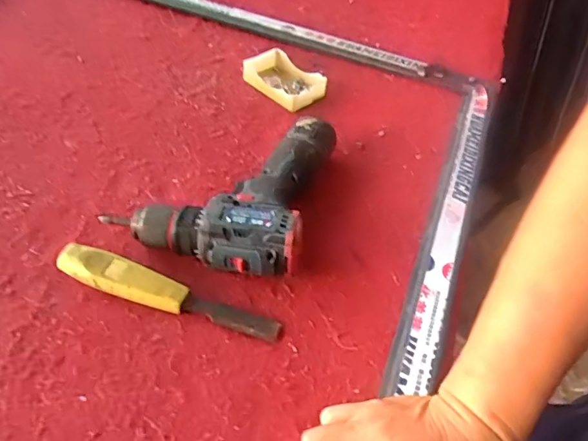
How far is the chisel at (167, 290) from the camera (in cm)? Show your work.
Endpoints: (60, 253), (278, 340)
Physical size ≈ 19.7 cm
Size in pixels = √((278 - 60)² + (340 - 253)²) = 235 px
Focal length ≈ 470 px
Depth = focal length · physical size / size in pixels = 470 · 19.7 / 235 = 39.4 cm
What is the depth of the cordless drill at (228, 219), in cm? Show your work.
Endpoints: (104, 222), (321, 119)
Physical size ≈ 23.4 cm
Size in pixels = √((321 - 104)² + (222 - 119)²) = 240 px
Depth = focal length · physical size / size in pixels = 470 · 23.4 / 240 = 45.8 cm
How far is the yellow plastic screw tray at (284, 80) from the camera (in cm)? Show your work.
Endpoints: (249, 57), (318, 100)
Physical size ≈ 10.7 cm
Size in pixels = √((318 - 249)² + (100 - 57)²) = 81 px
Depth = focal length · physical size / size in pixels = 470 · 10.7 / 81 = 62.1 cm
